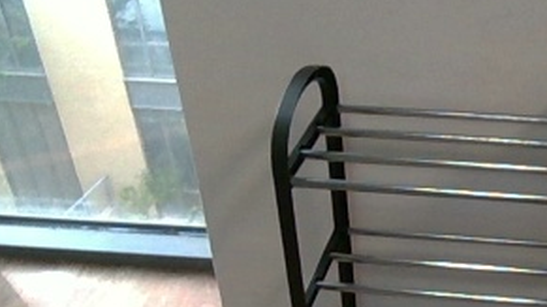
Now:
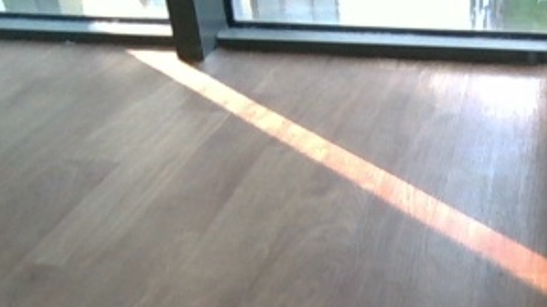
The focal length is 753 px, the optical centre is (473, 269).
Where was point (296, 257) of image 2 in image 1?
hidden
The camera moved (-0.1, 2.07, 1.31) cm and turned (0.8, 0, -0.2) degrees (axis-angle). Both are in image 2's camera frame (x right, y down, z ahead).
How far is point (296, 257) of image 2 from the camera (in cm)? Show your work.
Same point in image 1: hidden, so can't triangulate
Depth by eye ≈ 100.8 cm
